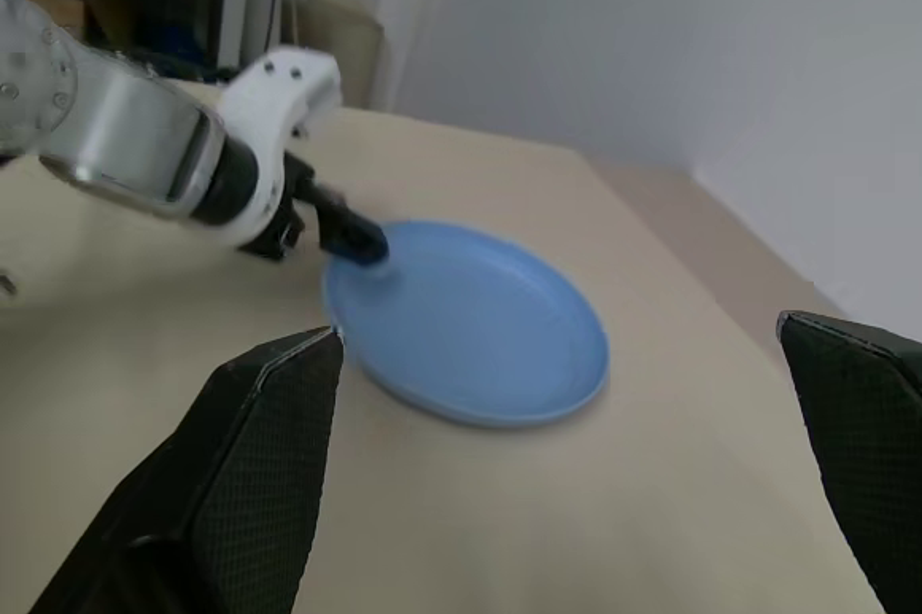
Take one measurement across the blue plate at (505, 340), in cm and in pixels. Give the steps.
Actual size ≈ 19.4 cm
Edges: (324, 274), (607, 377)
Size in pixels = √((607 - 324)² + (377 - 274)²) = 301 px
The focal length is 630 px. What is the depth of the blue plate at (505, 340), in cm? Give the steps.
Distance from the camera = focal length × actual size / size in pixels = 630 × 19.4 / 301 = 40.6 cm
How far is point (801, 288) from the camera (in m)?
0.691
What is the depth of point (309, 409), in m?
0.086
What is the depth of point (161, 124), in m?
0.269
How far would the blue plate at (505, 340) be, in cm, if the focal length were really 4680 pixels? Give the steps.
Distance from the camera = focal length × actual size / size in pixels = 4680 × 19.4 / 301 = 301.6 cm
